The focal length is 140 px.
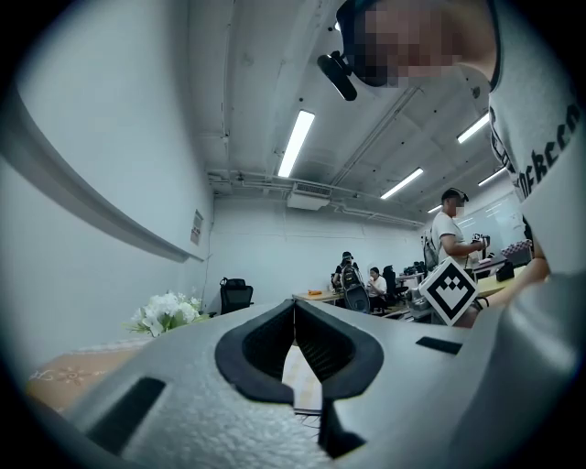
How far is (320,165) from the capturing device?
9.504 feet

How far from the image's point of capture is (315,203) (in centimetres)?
334.8

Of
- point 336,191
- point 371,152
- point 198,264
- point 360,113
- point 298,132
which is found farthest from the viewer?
point 336,191

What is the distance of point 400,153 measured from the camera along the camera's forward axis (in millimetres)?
2627

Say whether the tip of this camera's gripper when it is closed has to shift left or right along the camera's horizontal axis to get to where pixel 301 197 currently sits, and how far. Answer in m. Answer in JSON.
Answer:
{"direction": "right", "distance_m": 0.195}

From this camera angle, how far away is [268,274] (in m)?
2.936

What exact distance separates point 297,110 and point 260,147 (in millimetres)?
892

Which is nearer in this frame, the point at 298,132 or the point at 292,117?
the point at 298,132

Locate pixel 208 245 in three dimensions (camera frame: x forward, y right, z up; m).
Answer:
(2.666, -1.806, -0.320)

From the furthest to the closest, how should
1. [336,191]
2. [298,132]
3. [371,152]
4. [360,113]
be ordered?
1. [336,191]
2. [371,152]
3. [360,113]
4. [298,132]

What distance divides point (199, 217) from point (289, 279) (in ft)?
7.471

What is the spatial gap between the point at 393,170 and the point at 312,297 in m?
3.926

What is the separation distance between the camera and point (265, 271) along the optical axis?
9.629 ft

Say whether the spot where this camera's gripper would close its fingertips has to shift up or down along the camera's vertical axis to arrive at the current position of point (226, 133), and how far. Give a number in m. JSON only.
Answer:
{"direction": "up", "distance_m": 1.425}

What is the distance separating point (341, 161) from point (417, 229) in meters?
6.032

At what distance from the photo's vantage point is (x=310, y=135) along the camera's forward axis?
2.194 m

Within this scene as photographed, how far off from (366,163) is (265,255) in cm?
336.6

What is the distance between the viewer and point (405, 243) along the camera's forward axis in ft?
15.577

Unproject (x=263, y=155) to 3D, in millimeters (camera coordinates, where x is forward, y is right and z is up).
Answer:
(2411, -565, 1453)

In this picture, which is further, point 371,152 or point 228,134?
point 371,152

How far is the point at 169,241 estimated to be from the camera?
126.9 centimetres

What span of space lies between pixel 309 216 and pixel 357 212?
1.439m

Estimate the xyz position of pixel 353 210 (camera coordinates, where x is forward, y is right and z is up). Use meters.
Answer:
(3.612, 1.697, 0.579)

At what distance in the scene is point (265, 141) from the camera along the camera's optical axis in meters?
2.136

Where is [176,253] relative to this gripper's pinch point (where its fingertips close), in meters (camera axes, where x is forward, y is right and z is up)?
(1.526, -1.699, -0.271)

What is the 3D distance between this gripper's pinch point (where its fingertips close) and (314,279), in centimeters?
334.9
